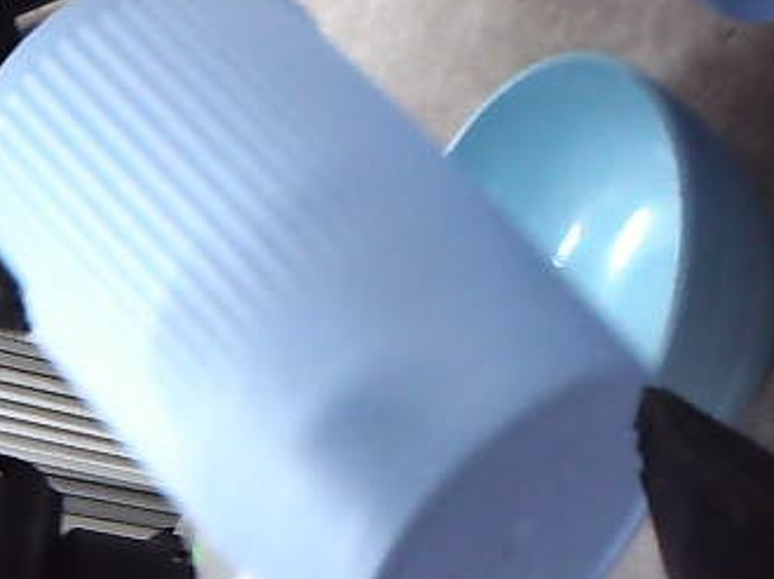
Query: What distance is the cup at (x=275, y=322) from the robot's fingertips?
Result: 25 millimetres.
